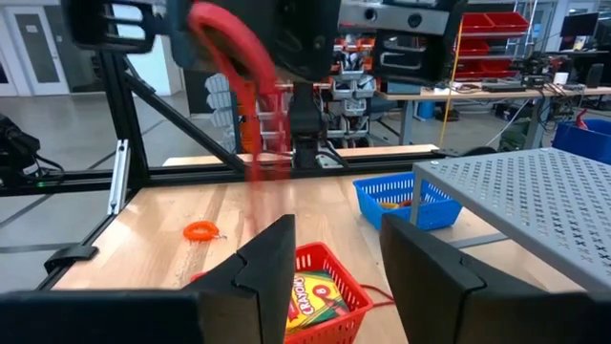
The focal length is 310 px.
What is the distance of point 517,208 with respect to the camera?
277 millimetres

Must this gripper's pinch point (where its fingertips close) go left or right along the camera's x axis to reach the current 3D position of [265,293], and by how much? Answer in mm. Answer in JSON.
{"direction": "left", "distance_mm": 19}

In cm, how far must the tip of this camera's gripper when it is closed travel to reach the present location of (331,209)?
45.1

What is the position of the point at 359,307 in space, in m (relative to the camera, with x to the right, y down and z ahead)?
(0.051, 0.130, 0.300)

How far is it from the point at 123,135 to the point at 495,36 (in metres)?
4.68

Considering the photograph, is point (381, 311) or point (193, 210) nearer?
point (381, 311)

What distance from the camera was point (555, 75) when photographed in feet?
8.18

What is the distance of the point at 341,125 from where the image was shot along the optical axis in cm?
235.3

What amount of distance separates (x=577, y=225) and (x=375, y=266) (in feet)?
0.74

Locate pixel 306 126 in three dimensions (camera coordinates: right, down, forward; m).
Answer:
(0.000, -0.096, 0.638)

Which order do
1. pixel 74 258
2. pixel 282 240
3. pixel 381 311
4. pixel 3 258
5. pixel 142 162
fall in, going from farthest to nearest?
1. pixel 3 258
2. pixel 142 162
3. pixel 74 258
4. pixel 381 311
5. pixel 282 240

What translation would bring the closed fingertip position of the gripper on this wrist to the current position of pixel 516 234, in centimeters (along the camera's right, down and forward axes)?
(15.9, 3.1, 13.9)

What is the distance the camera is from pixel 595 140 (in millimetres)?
2476

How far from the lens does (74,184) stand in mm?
639

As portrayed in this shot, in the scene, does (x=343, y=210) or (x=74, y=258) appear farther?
(x=343, y=210)

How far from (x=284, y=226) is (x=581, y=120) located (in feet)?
11.94

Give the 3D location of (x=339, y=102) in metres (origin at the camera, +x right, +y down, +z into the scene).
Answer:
(0.240, -0.524, 2.303)

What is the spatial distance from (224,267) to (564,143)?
138.53 inches

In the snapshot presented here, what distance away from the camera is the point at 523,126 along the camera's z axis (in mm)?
2808

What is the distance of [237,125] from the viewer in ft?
8.64

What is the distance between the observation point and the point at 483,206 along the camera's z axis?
0.28 metres

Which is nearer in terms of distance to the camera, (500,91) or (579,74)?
(500,91)

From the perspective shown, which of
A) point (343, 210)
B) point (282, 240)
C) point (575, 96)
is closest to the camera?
point (282, 240)

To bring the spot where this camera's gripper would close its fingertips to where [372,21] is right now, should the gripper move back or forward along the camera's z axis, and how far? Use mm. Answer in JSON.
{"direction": "forward", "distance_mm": 35}

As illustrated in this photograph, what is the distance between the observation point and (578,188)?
310 millimetres

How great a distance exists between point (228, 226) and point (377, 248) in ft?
0.79

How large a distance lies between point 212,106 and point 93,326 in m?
2.82
